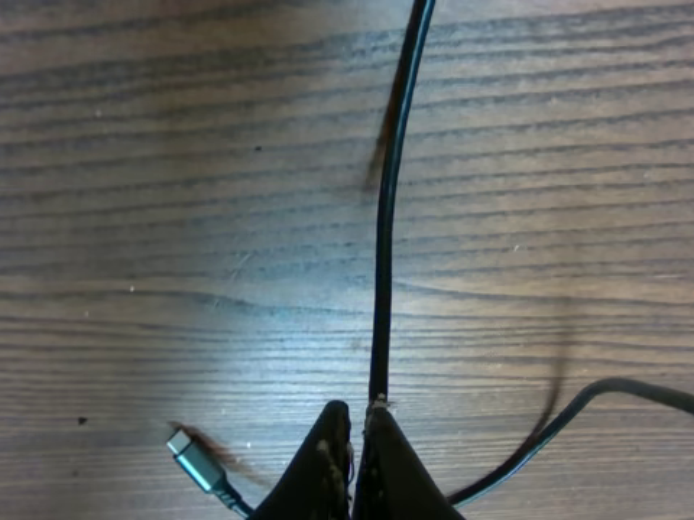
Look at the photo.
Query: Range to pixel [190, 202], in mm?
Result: 151
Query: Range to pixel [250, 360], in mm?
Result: 183
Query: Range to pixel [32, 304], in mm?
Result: 164
